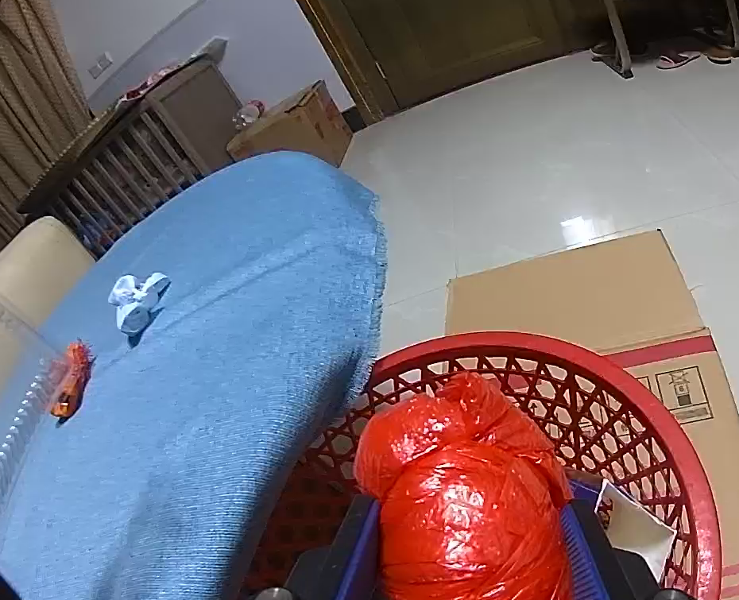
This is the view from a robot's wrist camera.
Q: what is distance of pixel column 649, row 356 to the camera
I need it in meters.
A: 0.34
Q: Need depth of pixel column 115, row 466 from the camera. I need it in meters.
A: 0.28
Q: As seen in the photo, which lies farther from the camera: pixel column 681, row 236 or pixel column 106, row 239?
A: pixel column 106, row 239
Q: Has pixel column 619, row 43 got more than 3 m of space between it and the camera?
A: no
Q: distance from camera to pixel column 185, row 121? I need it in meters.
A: 2.06
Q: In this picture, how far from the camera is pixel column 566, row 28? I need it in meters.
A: 2.13
